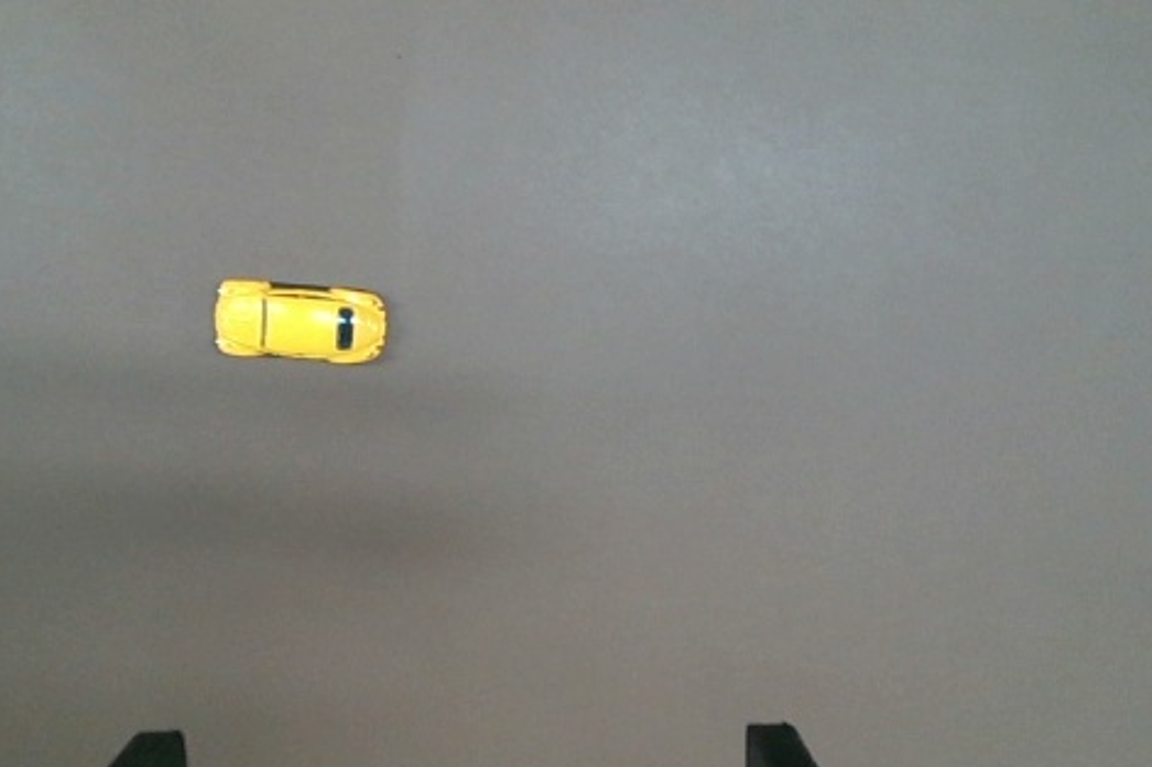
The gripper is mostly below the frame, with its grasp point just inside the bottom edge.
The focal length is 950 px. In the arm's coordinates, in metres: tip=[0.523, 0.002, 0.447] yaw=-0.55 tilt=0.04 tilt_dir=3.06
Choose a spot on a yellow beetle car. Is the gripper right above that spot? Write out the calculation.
Yellow beetle car: pixel (290, 319)
Going straight down, the gripper lands at: (531, 396)
Gap right in the image ≈ -0.143 m
Gap up in the image ≈ 0.053 m
Image right, in the arm's axes = (cos(yaw), sin(yaw)) = (cos(-0.55), sin(-0.55)) = (0.853, -0.523)
Image up, in the arm's axes = (-sin(yaw), cos(yaw)) = (0.523, 0.853)
Move = gap right × image right + gap up × image up = -0.143 × (0.853, -0.523) + 0.053 × (0.523, 0.853) = (-0.094, 0.120) m
New position = tip + move = (0.523, 0.002) + (-0.094, 0.120) = (0.429, 0.122) m
Distance to move = √((-0.094)² + 0.120²) = 0.152 m
Lined up (within 0.02 m)? 0.152 ≥ 0.02, so no
